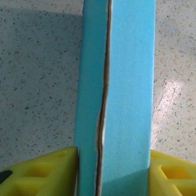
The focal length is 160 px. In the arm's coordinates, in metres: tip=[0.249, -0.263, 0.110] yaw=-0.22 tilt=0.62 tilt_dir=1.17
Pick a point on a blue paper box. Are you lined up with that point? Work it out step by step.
Blue paper box: pixel (118, 90)
Where the gripper would land if lowered straight down: (107, 156)
Error right in the picture ≈ 0.001 m
Error up in the picture ≈ 0.033 m
Picture right, in the arm's axes = (cos(yaw), sin(yaw)) = (cos(-0.22), sin(-0.22)) = (0.976, -0.218)
Picture up, in the arm's axes = (-sin(yaw), cos(yaw)) = (0.218, 0.976)
Move = error right × picture right + error up × picture up = 0.001 × (0.976, -0.218) + 0.033 × (0.218, 0.976) = (0.008, 0.032) m
Target = tip + move = (0.249, -0.263) + (0.008, 0.032) = (0.257, -0.231) m
Distance to move = √(0.008² + 0.032²) = 0.033 m
Lined up (within 0.02 m)? 0.033 ≥ 0.02, so no
